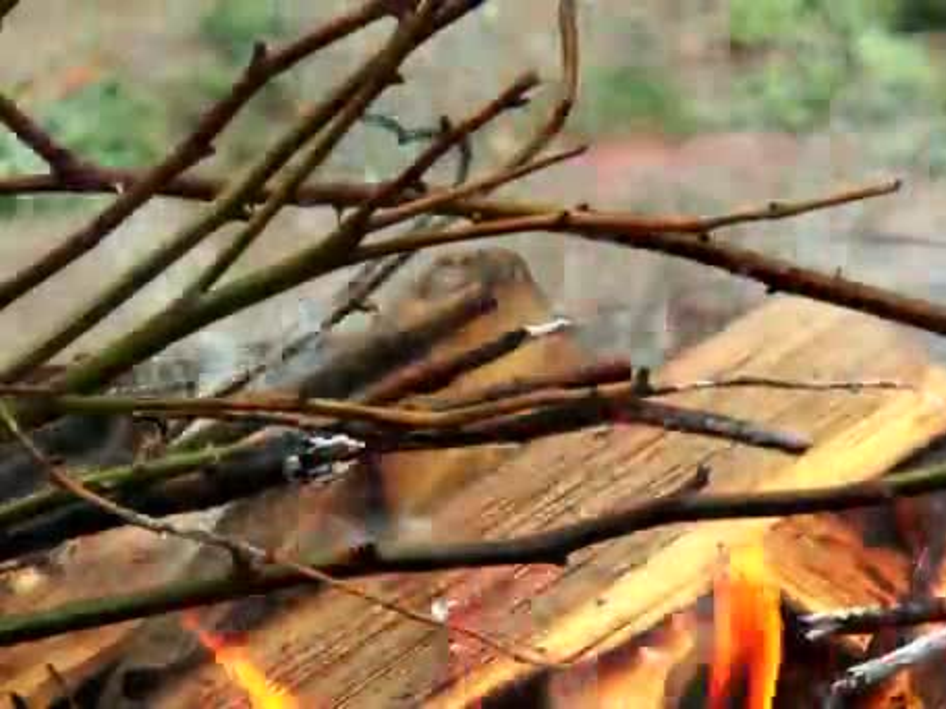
[INFO] true width of the thin twig seen at <455, 363> (mm): 9
[INFO] the thin twig seen at <455, 363> depth from viewpoint (mm): 1163
